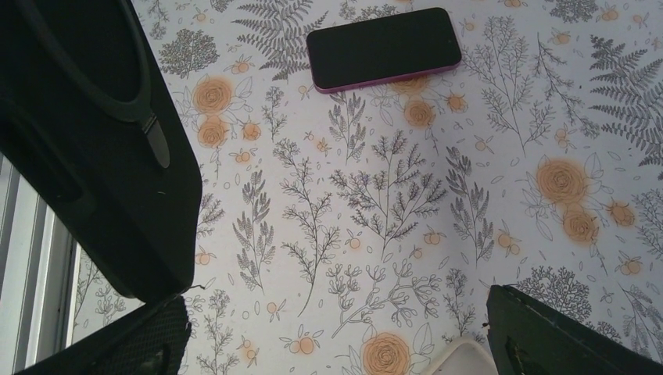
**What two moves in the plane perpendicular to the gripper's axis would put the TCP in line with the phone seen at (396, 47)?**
right: 0.053 m, then up: 0.058 m

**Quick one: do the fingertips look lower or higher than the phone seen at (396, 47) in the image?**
lower

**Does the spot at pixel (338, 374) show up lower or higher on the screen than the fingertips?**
lower

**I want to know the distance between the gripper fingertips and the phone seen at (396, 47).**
roughly 0.301 m

